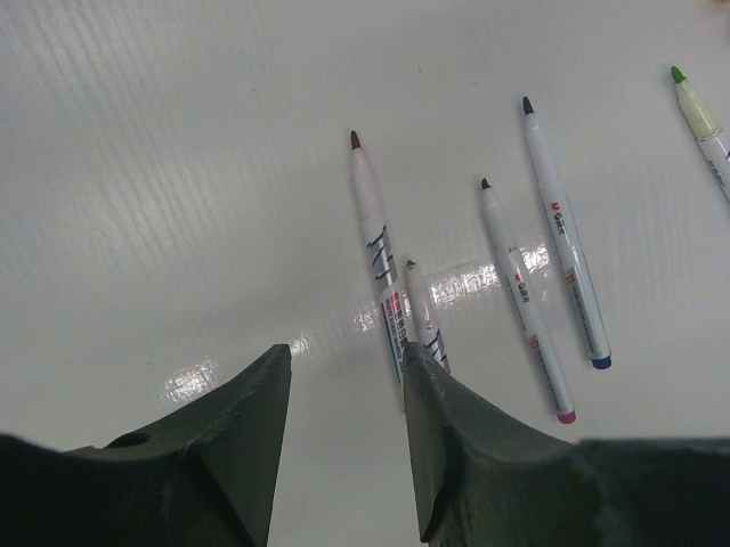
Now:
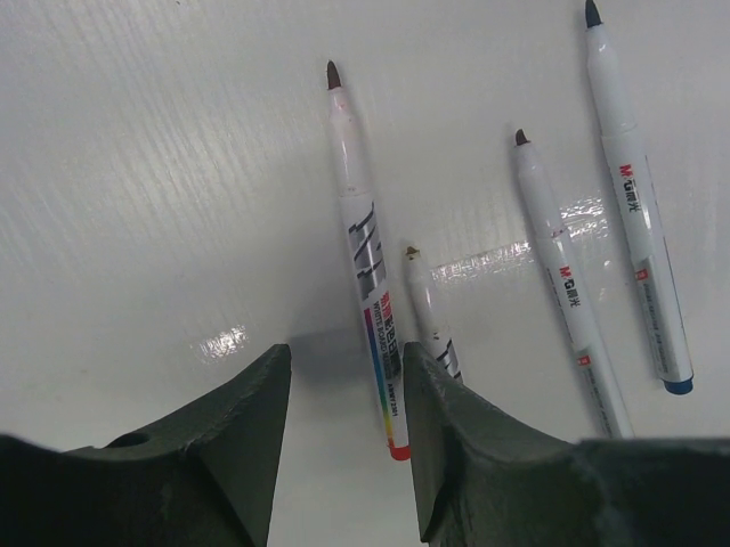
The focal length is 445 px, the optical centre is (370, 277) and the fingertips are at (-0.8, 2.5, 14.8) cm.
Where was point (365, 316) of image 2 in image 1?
[381, 308]
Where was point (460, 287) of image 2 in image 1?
[444, 290]
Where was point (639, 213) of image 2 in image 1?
[565, 235]
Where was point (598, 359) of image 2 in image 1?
[544, 343]
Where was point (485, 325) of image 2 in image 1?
[463, 318]
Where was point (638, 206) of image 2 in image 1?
[564, 231]
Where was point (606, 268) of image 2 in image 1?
[545, 276]
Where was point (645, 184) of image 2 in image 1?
[568, 215]
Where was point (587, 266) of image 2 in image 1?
[533, 274]
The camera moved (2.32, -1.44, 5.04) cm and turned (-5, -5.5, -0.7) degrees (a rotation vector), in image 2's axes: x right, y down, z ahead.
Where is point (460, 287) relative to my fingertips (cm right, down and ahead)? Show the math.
Same point in image 1: (444, 290)
Lens distortion: small
Corrected for the turn = (444, 290) rotated by (5, 5.5, 0.7) degrees = (489, 252)
Shift in y = 252 - 287 = -35 px
Pixels from centre = 252 - 277 = -25 px
Depth = (focal length * move down - pixels from centre * move ahead) / shift = (445 * (-1.44) - (-25) * 5.04) / (-35) = (-640.8 - (-126)) / (-35) = -514.8 / (-35) = 14.7 cm
Right of the camera = (x - centre x) * depth / focal length = (460 - 370) * 14.7 / 445 = 3.0 cm
Down from the camera = (y - centre y) * depth / focal length = (287 - 277) * 14.7 / 445 = 0.3 cm
From the fingertips = (right, down, depth) - fingertips = (3.0, 0.3, 14.7) - (-0.8, 2.5, 14.8) = (3.8, -2.2, -0.1) cm
Between the fingers? maybe
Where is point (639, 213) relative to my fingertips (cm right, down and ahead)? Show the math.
Same point in image 1: (565, 235)
Lens distortion: small
Corrected for the turn = (565, 235) rotated by (5, 5.5, 0.7) degrees = (622, 195)
Shift in y = 195 - 213 = -18 px
Pixels from centre = 195 - 277 = -82 px
Depth = (focal length * move down - pixels from centre * move ahead) / shift = (445 * (-1.44) - (-82) * 5.04) / (-18) = (-640.8 - (-413.28)) / (-18) = -227.52 / (-18) = 12.6 cm
Right of the camera = (x - centre x) * depth / focal length = (639 - 370) * 12.6 / 445 = 7.6 cm
Down from the camera = (y - centre y) * depth / focal length = (213 - 277) * 12.6 / 445 = -1.8 cm
From the fingertips = (right, down, depth) - fingertips = (7.6, -1.8, 12.6) - (-0.8, 2.5, 14.8) = (8.4, -4.3, -2.2) cm
Between the fingers? no
